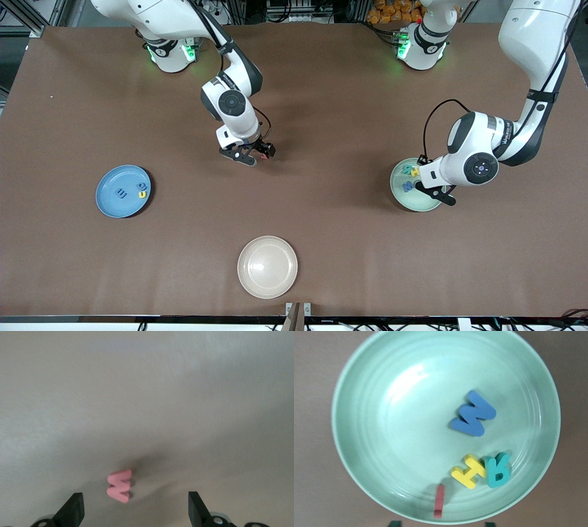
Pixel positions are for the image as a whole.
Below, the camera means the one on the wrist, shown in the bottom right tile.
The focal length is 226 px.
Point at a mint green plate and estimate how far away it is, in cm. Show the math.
Location: (368, 383)
Edges: (331, 418), (560, 418)
Span in pixels = 560 - 331 = 229 px
True span ≈ 19.4 cm
Depth = focal length · true span / span in pixels = 226 · 19.4 / 229 = 19.1 cm
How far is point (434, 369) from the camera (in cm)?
19.4
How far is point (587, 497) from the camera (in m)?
0.272
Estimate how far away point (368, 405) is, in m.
0.203
